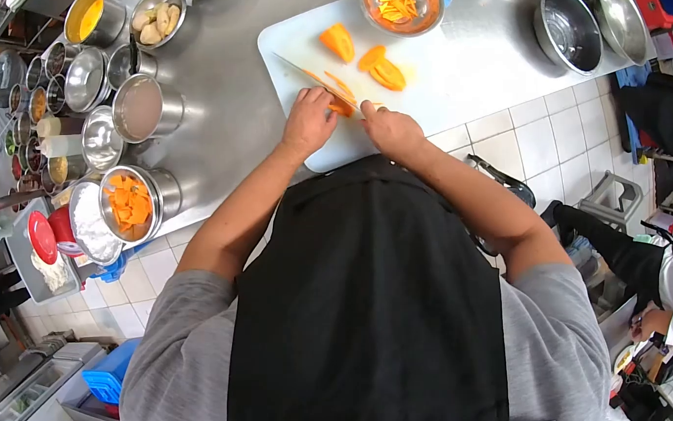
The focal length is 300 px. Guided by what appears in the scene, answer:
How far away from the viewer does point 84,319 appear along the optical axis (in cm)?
153.8

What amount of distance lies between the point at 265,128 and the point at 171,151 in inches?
9.74

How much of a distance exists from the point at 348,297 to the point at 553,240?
0.311 m

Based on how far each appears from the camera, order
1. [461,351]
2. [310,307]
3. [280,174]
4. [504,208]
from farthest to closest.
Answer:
1. [280,174]
2. [504,208]
3. [310,307]
4. [461,351]

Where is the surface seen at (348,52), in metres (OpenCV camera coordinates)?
(0.030, -0.316, 0.547)

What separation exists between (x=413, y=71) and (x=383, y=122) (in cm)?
18.3

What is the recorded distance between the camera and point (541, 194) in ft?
4.368

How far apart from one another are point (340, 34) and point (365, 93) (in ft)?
0.437

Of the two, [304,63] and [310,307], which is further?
[304,63]

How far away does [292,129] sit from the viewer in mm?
524

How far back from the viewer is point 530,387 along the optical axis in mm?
164

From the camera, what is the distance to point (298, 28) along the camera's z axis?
1.759 ft

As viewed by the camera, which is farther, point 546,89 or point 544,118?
point 544,118

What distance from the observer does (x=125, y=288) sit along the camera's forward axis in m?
1.562

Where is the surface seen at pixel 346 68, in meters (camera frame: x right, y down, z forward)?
(0.025, -0.292, 0.571)

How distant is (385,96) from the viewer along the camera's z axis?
58.7 cm

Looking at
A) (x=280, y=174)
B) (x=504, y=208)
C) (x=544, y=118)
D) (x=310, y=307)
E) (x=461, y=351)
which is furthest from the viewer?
(x=544, y=118)

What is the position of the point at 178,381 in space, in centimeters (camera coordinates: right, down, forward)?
(-11.6, 13.5, 17.9)

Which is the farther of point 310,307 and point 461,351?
point 310,307

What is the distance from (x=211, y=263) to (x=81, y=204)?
0.584 meters

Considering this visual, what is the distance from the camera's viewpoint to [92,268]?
0.862 meters

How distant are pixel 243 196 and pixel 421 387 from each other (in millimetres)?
376

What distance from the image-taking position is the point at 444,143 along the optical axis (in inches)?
52.77
